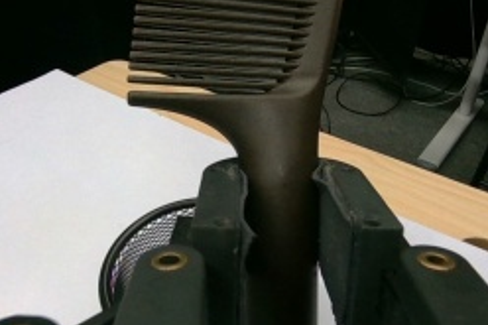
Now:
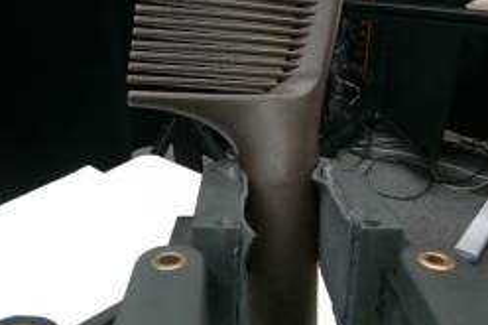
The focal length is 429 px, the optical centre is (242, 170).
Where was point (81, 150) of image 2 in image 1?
[49, 62]
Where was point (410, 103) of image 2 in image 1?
[383, 19]
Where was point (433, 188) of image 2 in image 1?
[402, 104]
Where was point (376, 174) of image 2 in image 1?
[348, 92]
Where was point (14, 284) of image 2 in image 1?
out of view
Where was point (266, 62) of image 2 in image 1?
moved
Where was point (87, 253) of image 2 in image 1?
[61, 147]
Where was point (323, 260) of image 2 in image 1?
on the gripper
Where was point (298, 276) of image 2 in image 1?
on the gripper
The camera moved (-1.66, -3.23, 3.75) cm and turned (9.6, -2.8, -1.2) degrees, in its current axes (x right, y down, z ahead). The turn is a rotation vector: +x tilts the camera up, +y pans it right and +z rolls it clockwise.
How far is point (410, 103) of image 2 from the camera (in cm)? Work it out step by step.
Same point in image 1: (383, 19)
Lens distortion: small
Without the rotation = (383, 19) rotated by (-9.6, 2.8, 1.2) degrees = (402, 97)
Shift in x = 402 - 410 = -8 px, too small to triangulate
Depth by eye ≈ 171.4 cm
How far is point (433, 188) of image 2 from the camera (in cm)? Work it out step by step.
Same point in image 1: (402, 104)
Lens distortion: small
Without the rotation = (402, 104) rotated by (-9.6, 2.8, 1.2) degrees = (425, 179)
Shift in y = 179 - 188 = -9 px, too small to triangulate
Depth by eye ≈ 166.1 cm
